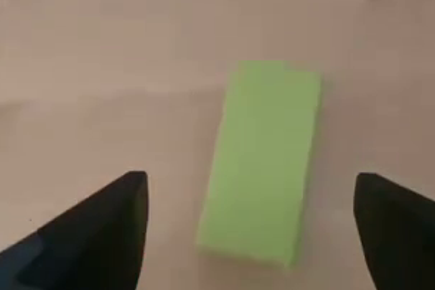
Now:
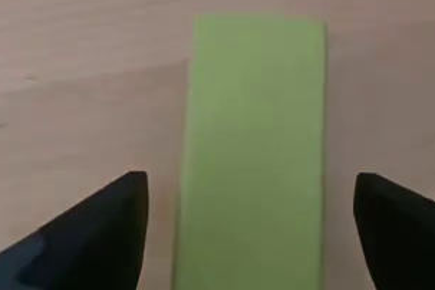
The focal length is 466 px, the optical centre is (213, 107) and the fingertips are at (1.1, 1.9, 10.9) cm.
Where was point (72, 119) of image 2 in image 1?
[142, 122]
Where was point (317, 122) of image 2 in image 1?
[304, 143]
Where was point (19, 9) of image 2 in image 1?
[116, 39]
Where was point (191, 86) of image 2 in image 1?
[225, 108]
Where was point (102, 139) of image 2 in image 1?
[160, 139]
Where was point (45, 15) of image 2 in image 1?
[133, 45]
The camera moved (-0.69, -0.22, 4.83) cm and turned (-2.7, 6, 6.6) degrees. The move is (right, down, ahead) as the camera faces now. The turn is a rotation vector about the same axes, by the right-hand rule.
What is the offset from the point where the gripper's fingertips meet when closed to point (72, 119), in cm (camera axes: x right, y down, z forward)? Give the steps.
Same point in image 1: (142, 122)
Lens distortion: small
Without the rotation = (142, 122) rotated by (2.7, -6, -6.6) degrees = (92, 111)
Disparity in x = 92 − 72 = 20 px
Pixels from centre = 92 − 213 = -121 px
Depth = (focal length × move right − pixels from centre × move ahead) / disparity = (466 × (-0.69) − (-121) × 4.83) / 20 = (-321.54 − (-584.43)) / 20 = 262.89 / 20 = 13.1 cm
Right of the camera = (x − centre x) × depth / focal length = (72 − 213) × 13.1 / 466 = -4.0 cm
Down from the camera = (y − centre y) × depth / focal length = (119 − 107) × 13.1 / 466 = 0.3 cm
From the fingertips = (right, down, depth) − fingertips = (-4.0, 0.3, 13.1) − (1.1, 1.9, 10.9) = (-5.1, -1.6, 2.2) cm
Between the fingers? no
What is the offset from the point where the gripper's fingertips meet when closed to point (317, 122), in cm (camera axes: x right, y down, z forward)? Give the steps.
Same point in image 1: (304, 143)
Lens distortion: small
Without the rotation = (304, 143) rotated by (2.7, -6, -6.6) degrees = (256, 113)
Disparity in x = 256 − 317 = -61 px
Pixels from centre = 256 − 213 = 43 px
Depth = (focal length × move right − pixels from centre × move ahead) / disparity = (466 × (-0.69) − 43 × 4.83) / (-61) = (-321.54 − 207.69) / (-61) = -529.23 / (-61) = 8.7 cm
Right of the camera = (x − centre x) × depth / focal length = (317 − 213) × 8.7 / 466 = 1.9 cm
Down from the camera = (y − centre y) × depth / focal length = (122 − 107) × 8.7 / 466 = 0.3 cm
From the fingertips = (right, down, depth) − fingertips = (1.9, 0.3, 8.7) − (1.1, 1.9, 10.9) = (0.8, -1.6, -2.2) cm
Between the fingers? no
